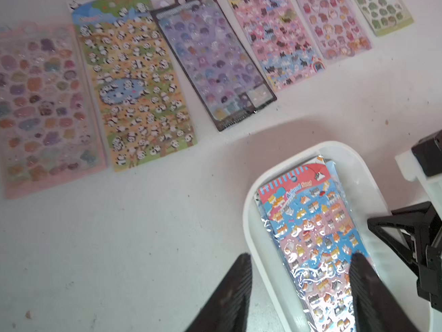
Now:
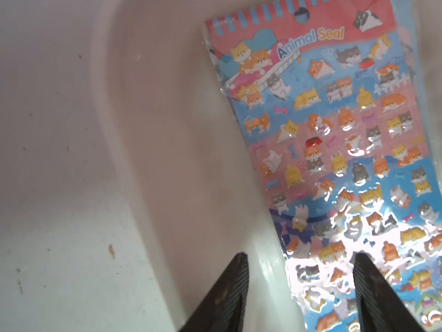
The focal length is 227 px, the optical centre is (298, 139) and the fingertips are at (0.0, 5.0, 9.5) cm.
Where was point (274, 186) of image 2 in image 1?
[293, 257]
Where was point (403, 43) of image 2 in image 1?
[334, 181]
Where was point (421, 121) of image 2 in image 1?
[348, 213]
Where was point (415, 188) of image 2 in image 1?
[351, 243]
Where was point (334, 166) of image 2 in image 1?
[316, 241]
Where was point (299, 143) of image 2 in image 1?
[300, 234]
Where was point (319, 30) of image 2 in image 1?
[301, 183]
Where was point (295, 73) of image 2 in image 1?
[294, 203]
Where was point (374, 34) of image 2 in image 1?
[322, 181]
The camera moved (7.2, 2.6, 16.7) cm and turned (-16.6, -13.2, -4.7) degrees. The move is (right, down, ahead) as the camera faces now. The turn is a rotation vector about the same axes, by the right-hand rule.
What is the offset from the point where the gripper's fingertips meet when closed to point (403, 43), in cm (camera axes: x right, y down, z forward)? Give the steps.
In image 1: (334, 181)
Lens distortion: small, but non-square pixels can throw off triangulation
Estimated depth ≈ 12.2 cm
Right of the camera ≈ 5.7 cm
Down from the camera ≈ -4.9 cm
Offset = (right, down, depth) − fingertips = (5.7, -4.9, 12.2) − (0.0, 5.0, 9.5) = (5.7, -9.9, 2.7) cm
Between the fingers? no
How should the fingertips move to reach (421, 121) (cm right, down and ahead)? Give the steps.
In image 1: (348, 213)
Lens distortion: small, but non-square pixels can throw off triangulation
Estimated depth ≈ 12.9 cm
Right of the camera = (x − centre x) × depth ÷ focal length = (421 − 298) × 12.9 ÷ 227 = 7.0 cm
Down from the camera = (y − centre y) × depth ÷ focal length = (121 − 139) × 12.9 ÷ 227 = -1.0 cm
Offset = (right, down, depth) − fingertips = (7.0, -1.0, 12.9) − (0.0, 5.0, 9.5) = (7.0, -6.0, 3.4) cm
Between the fingers? no
